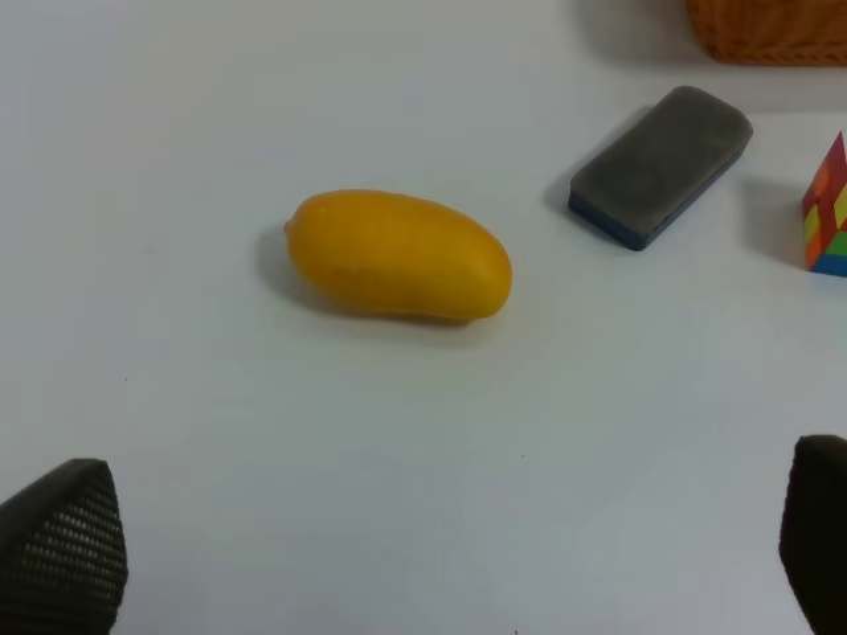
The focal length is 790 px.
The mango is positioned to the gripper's left.
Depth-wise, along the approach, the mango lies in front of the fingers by 18 cm.
